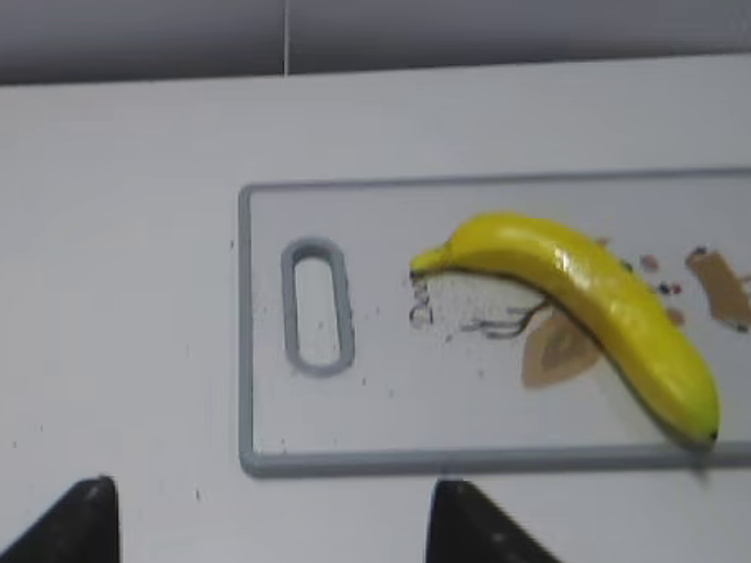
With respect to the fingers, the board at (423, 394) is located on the right.
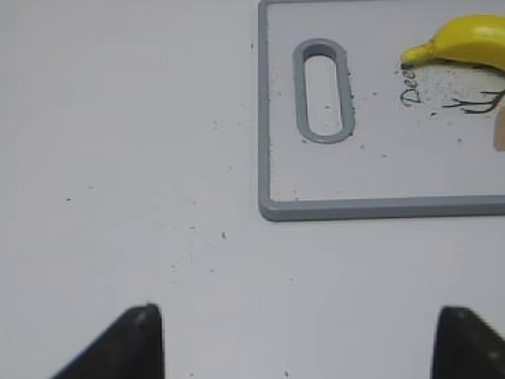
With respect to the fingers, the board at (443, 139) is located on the right.
